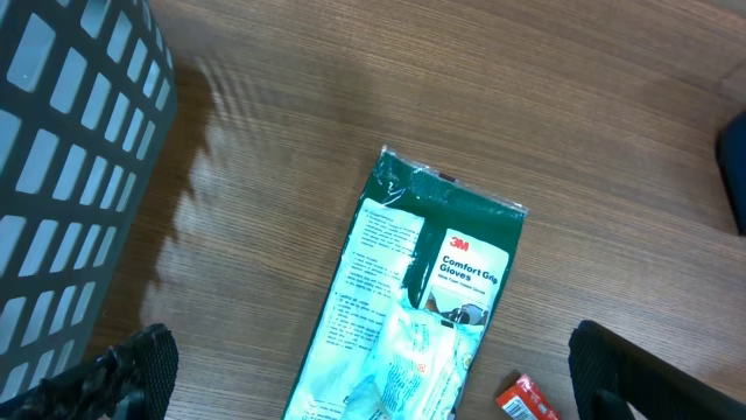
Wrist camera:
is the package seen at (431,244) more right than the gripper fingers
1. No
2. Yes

2

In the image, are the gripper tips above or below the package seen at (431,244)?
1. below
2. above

1

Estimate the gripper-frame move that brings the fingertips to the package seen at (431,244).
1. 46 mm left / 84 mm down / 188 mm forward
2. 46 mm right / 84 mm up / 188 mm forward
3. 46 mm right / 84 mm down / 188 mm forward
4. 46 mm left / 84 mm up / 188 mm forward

3

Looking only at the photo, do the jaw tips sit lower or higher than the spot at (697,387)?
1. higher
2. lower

1

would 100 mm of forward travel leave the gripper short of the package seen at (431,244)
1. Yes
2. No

1

